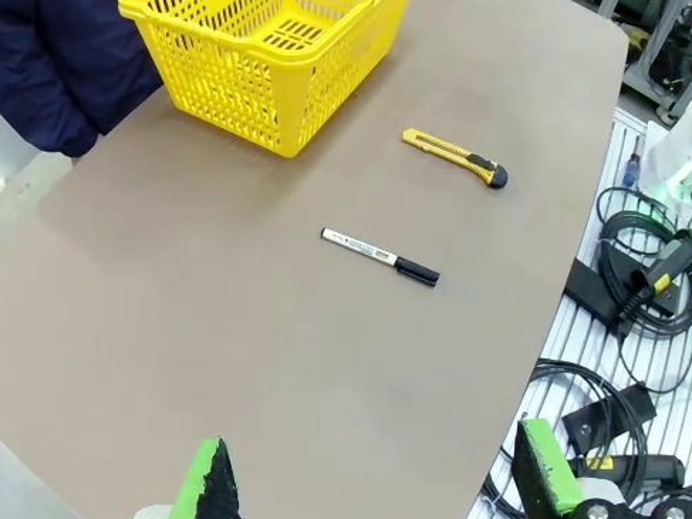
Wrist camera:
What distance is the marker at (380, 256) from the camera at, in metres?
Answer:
Around 0.556 m.
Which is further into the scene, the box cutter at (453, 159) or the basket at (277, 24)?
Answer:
The basket is the farther one.
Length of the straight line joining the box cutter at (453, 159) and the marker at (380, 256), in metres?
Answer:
0.178 m or so.
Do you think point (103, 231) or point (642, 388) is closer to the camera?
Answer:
Point (103, 231), by the look of it.
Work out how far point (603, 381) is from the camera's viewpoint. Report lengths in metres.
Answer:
That's 0.629 m.
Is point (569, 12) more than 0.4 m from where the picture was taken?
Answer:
yes
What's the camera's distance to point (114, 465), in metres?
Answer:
It's 0.424 m away.
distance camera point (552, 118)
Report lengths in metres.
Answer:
I'd say 0.713 m.
